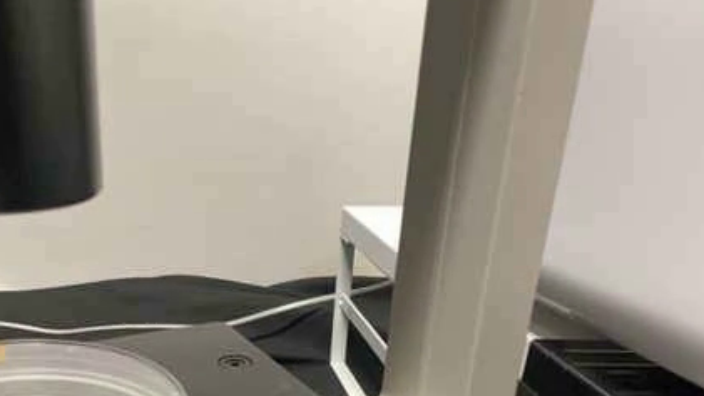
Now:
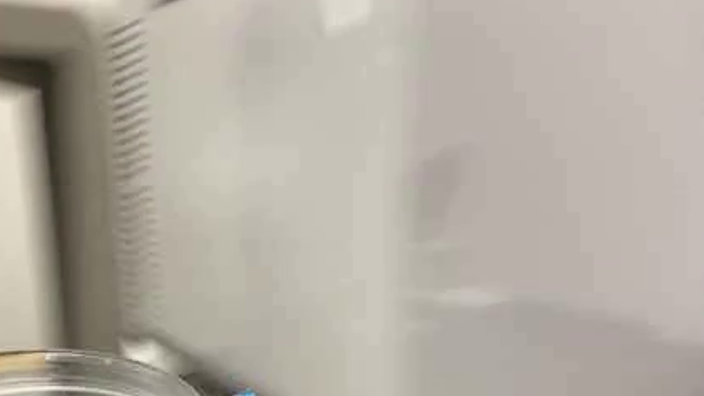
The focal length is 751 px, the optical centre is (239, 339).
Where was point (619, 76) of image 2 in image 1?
out of view
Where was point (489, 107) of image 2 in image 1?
out of view
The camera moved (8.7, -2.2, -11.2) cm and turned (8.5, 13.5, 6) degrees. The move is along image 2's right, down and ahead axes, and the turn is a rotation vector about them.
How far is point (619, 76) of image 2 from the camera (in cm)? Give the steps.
Same point in image 1: out of view, so can't triangulate
Depth by eye: about 32.6 cm
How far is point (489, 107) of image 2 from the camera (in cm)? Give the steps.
Same point in image 1: out of view, so can't triangulate
Depth by eye: about 30.0 cm
